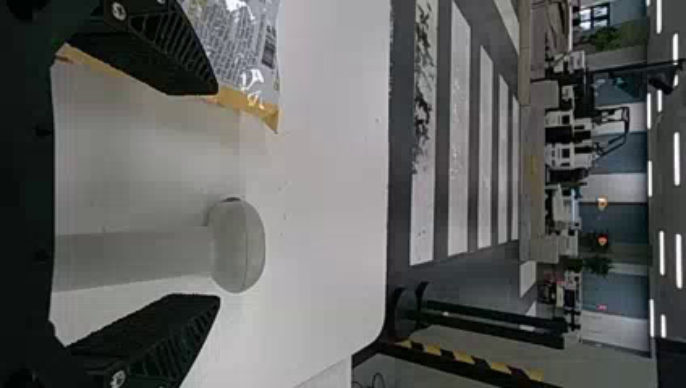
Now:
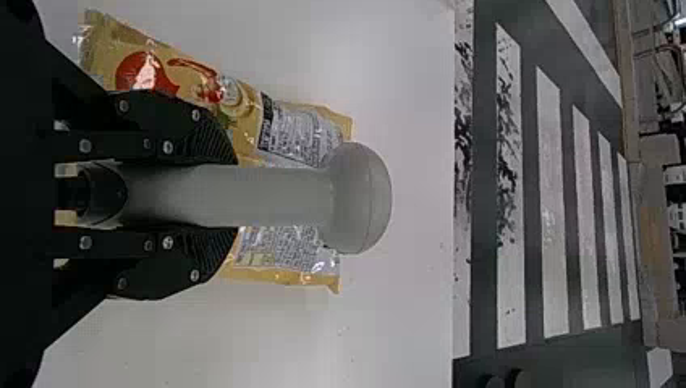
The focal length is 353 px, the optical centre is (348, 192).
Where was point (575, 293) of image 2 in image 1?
[472, 217]
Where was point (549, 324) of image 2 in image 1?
[452, 244]
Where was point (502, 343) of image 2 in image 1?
[413, 260]
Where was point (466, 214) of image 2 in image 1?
[385, 140]
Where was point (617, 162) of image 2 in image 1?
[512, 104]
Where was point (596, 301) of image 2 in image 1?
[488, 224]
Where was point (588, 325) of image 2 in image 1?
[481, 245]
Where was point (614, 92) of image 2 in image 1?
[513, 38]
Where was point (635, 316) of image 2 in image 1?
[514, 236]
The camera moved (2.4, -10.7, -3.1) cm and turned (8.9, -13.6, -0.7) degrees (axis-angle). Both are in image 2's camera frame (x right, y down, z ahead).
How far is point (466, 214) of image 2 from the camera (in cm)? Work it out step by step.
Same point in image 1: (385, 140)
Lens distortion: small
Corrected for the turn = (385, 140) rotated by (-8.9, 13.6, 0.7) degrees = (473, 195)
Disparity in y = 195 - 214 = -19 px
Pixels from centre = 195 - 192 = 3 px
Depth = (focal length * move down - pixels from centre * move ahead) / disparity = (353 * (-10.7) - 3 * (-3.1)) / (-19) = (-3777.1 - (-9.3)) / (-19) = -3767.8 / (-19) = 198.3 cm
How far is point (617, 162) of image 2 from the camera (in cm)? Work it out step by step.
Same point in image 1: (512, 104)
Lens distortion: small
Corrected for the turn = (512, 104) rotated by (-8.9, 13.6, 0.7) degrees = (623, 154)
Disparity in y = 154 - 162 = -8 px, too small to triangulate
Depth by eye ~ 478.8 cm
